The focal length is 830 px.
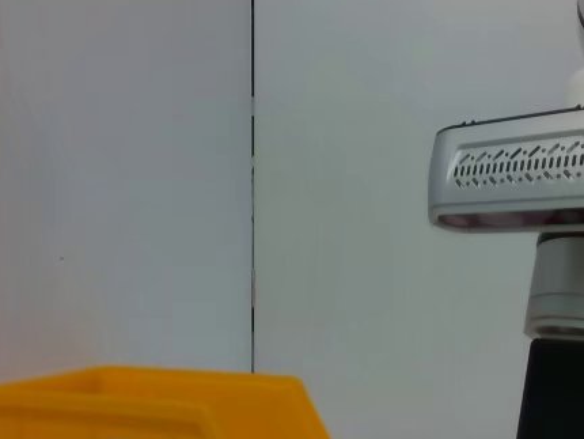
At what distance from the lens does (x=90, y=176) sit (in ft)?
2.227

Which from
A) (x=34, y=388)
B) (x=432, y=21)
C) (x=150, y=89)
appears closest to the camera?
(x=34, y=388)

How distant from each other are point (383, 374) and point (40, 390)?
0.398 meters

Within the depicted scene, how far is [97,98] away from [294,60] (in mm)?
298

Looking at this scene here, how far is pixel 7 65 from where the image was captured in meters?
0.596

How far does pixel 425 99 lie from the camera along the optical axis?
2.864 ft

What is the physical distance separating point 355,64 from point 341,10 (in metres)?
0.062

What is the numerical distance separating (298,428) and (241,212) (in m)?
0.357

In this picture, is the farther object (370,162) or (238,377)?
(370,162)

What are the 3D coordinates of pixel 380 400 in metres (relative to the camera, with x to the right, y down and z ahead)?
(0.094, 0.192, 0.879)

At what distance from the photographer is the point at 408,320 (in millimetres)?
872

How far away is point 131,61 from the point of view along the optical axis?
0.734 metres

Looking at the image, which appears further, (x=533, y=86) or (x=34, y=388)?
(x=533, y=86)

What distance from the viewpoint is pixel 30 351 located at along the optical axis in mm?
610

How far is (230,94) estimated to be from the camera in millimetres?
897

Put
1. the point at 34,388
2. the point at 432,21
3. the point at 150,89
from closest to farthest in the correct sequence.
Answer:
1. the point at 34,388
2. the point at 150,89
3. the point at 432,21

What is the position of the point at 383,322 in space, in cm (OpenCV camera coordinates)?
(9.7, 11.0, 88.1)

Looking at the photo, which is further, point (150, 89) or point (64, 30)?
point (150, 89)

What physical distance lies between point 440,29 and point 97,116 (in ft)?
1.244

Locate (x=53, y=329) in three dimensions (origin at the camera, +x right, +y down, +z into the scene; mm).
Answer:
(-185, 86, 633)

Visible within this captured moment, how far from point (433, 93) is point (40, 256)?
448 mm

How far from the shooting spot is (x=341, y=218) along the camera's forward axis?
901 millimetres

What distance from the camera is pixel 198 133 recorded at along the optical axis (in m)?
0.837
